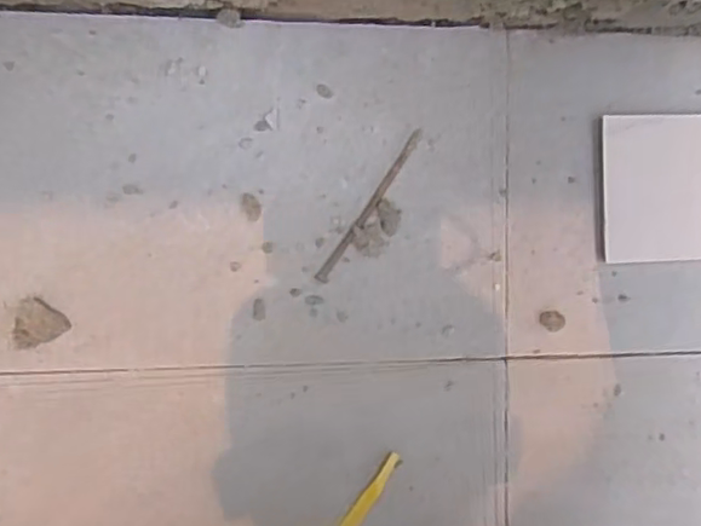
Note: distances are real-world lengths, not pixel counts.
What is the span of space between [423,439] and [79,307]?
0.689 ft

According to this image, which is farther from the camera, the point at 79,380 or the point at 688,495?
the point at 688,495

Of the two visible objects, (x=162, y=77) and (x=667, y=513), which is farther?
(x=667, y=513)

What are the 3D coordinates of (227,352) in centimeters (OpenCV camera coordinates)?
(-7.0, 5.1, 42.0)

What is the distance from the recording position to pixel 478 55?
1.422ft

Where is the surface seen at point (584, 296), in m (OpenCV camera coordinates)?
(0.140, 0.020, 0.445)

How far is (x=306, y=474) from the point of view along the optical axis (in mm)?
427

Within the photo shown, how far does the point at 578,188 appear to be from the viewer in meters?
0.444

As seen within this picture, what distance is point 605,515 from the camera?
45.2 centimetres

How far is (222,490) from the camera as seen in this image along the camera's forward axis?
1.383ft

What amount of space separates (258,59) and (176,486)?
0.807 ft

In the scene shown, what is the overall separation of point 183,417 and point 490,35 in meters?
0.284

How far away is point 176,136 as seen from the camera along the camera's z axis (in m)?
0.410

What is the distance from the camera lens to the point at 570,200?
44.5cm

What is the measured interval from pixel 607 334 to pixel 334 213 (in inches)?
7.10

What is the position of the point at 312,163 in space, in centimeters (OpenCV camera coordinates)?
(-2.2, -5.7, 42.5)

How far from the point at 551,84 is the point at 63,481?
360 mm

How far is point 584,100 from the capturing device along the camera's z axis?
1.456 feet

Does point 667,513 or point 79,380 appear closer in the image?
point 79,380

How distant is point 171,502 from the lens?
0.417 meters

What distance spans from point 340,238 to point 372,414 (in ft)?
0.341
